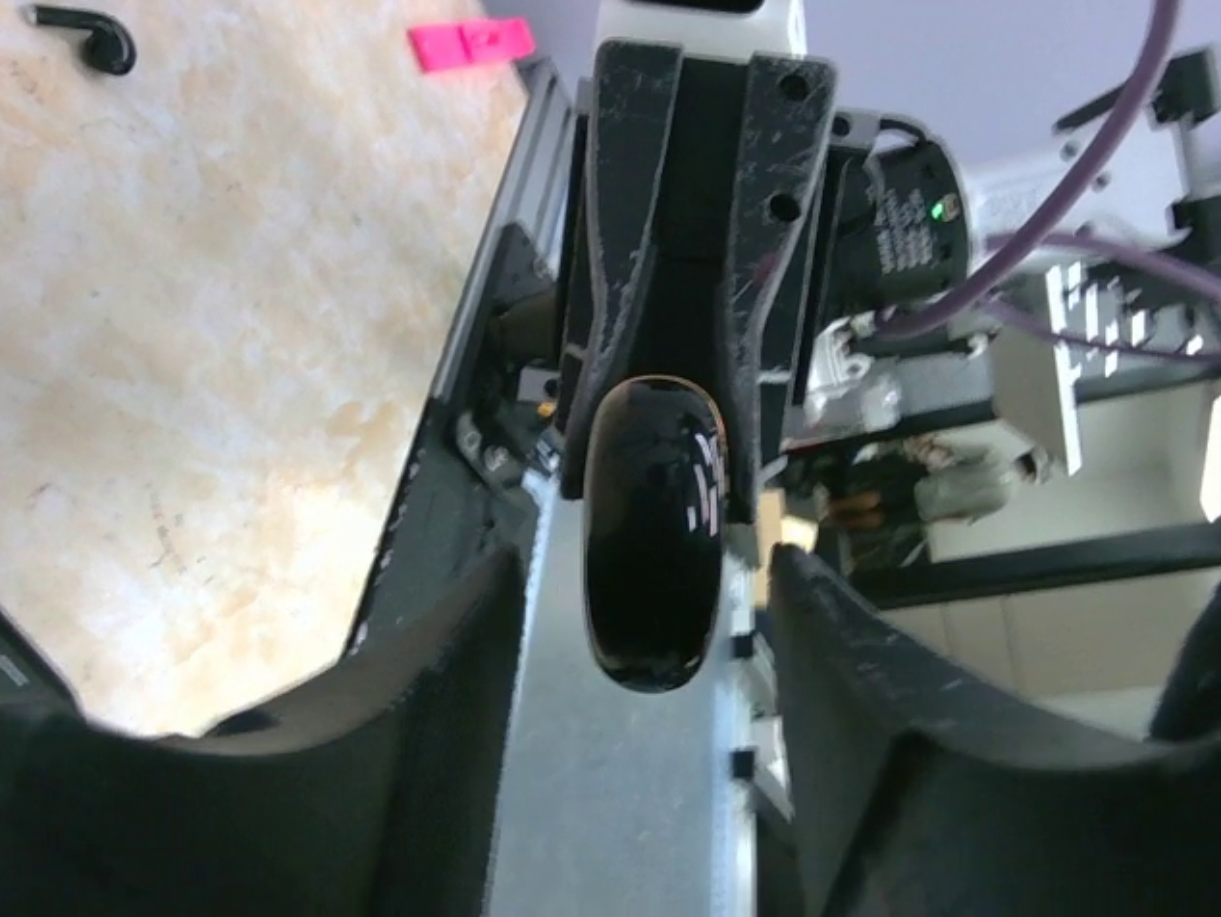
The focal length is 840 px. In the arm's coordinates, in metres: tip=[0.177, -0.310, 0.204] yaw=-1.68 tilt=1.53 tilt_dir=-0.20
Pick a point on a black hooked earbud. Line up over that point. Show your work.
Black hooked earbud: pixel (108, 49)
Where the gripper would land: (39, 689)
Error right in the image ~ -0.060 m, ignoring height (the point only appears right of the landing spot because of the viewpoint)
Error up in the image ~ 0.206 m
Image right, in the arm's axes = (cos(yaw), sin(yaw)) = (cos(-1.68), sin(-1.68)) = (-0.109, -0.994)
Image up, in the arm's axes = (-sin(yaw), cos(yaw)) = (0.994, -0.109)
Move = error right * image right + error up * image up = -0.060 * (-0.109, -0.994) + 0.206 * (0.994, -0.109) = (0.211, 0.037) m
New position = tip + move = (0.177, -0.310) + (0.211, 0.037) = (0.388, -0.273) m
Length of the move = sqrt(0.211**2 + 0.037**2) = 0.214 m
Lined up before moving (within 0.02 m)? 0.214 >= 0.02, so no
